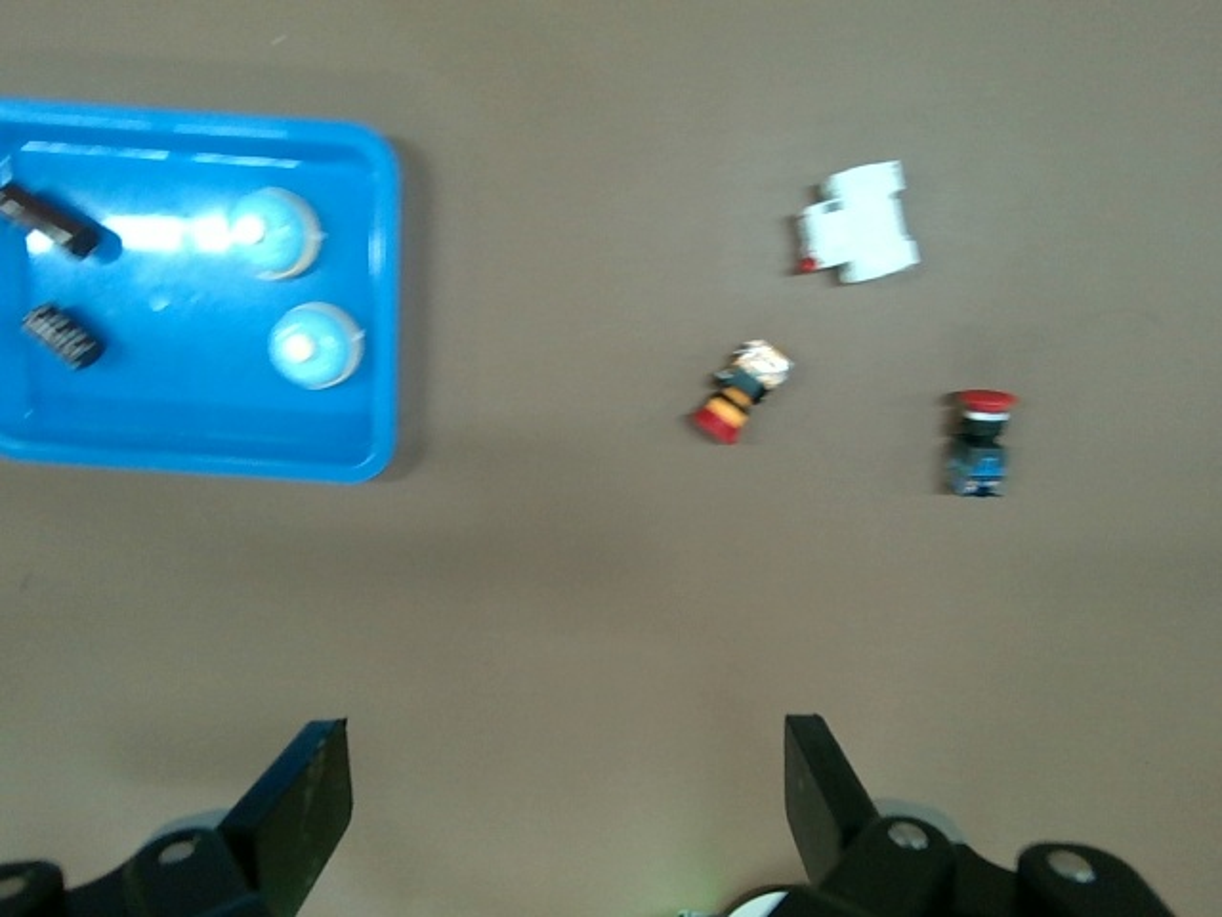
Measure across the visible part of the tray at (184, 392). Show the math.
Actual span ≈ 26.3 cm
Opposite edges: (185, 470), (208, 113)
Span in the image = √((208 − 185)² + (470 − 113)²) = 358 px
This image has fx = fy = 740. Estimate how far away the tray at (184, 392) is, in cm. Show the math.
Depth = focal length × actual span / span in the image = 740 × 26.3 / 358 = 54.4 cm
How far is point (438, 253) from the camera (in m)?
0.566
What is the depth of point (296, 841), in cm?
12.4
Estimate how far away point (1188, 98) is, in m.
0.530
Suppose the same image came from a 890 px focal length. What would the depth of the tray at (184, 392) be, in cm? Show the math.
Depth = focal length × actual span / span in the image = 890 × 26.3 / 358 = 65.4 cm
